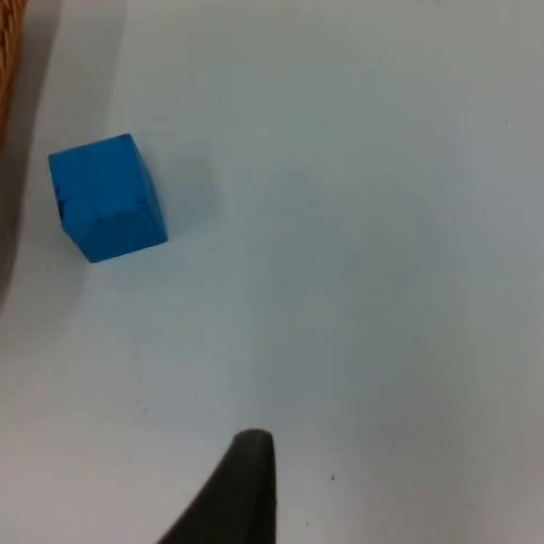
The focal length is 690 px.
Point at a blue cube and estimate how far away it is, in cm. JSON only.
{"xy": [110, 215], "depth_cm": 38.6}
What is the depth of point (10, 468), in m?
0.381
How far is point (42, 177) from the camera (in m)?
0.453
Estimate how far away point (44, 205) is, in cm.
44.4
